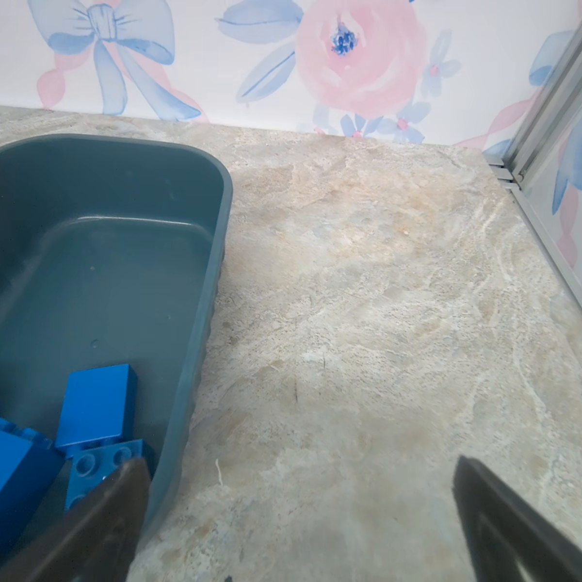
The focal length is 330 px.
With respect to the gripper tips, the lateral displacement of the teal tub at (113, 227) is 15 cm left.
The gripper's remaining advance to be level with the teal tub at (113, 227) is 20 cm.
